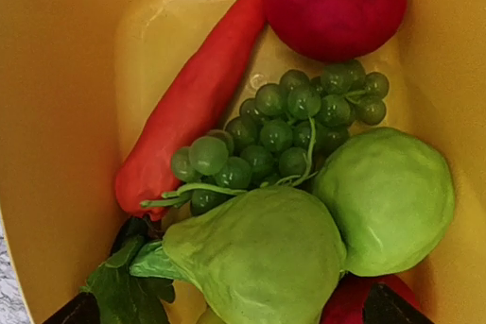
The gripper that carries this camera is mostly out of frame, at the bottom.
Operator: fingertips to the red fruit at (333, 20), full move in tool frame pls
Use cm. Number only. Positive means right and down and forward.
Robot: (5.0, -8.0, 8.9)
